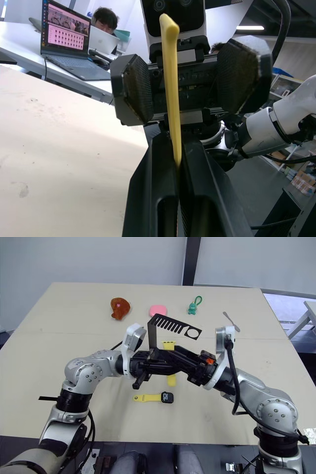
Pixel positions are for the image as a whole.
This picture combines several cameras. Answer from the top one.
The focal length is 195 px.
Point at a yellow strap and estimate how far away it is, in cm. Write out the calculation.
Pixel: (170, 83)
Endpoints: (168, 16), (180, 164)
Apparent span = √((180 - 168)² + (164 - 16)²) = 148 px
True span ≈ 5.0 cm
Distance = focal length · true span / apparent span = 195 · 5.0 / 148 = 6.6 cm
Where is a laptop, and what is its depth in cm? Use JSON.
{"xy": [69, 37], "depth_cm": 94.2}
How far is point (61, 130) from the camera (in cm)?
38.7
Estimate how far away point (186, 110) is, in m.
0.13
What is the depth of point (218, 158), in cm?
30.0
